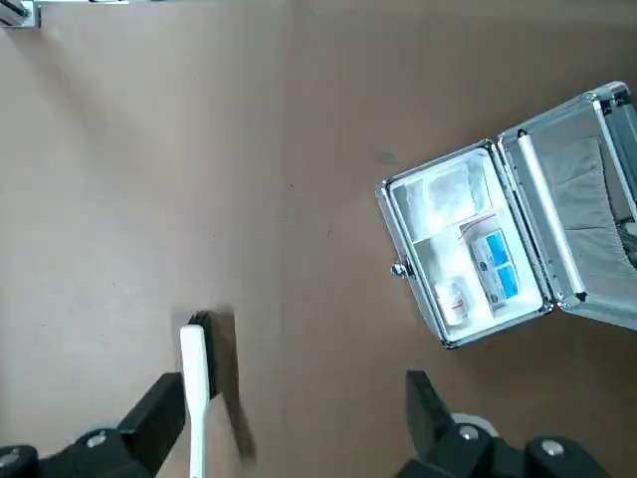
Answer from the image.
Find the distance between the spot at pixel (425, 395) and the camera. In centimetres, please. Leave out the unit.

11.6

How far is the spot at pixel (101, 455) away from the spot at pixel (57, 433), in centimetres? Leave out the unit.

78.3

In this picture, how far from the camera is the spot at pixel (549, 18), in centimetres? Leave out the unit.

60.4

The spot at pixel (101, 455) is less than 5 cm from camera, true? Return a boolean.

false

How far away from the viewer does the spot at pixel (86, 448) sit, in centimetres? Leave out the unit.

9.4

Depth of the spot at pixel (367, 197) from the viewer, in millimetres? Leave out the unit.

635

